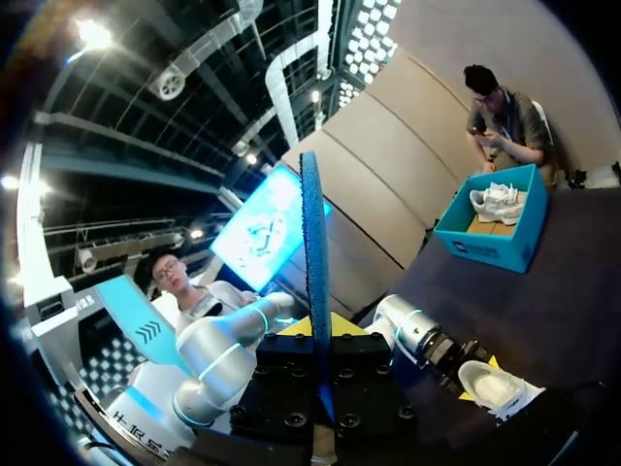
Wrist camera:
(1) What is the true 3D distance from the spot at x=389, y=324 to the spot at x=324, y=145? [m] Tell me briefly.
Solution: 1.99m
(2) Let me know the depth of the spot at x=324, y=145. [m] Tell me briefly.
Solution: 2.04m or so.
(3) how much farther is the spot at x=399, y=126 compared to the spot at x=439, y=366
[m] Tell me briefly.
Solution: by 1.80m
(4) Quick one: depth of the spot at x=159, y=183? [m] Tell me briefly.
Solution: I'd say 3.58m.
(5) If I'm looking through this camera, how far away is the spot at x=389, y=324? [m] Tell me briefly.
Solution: About 0.49m.
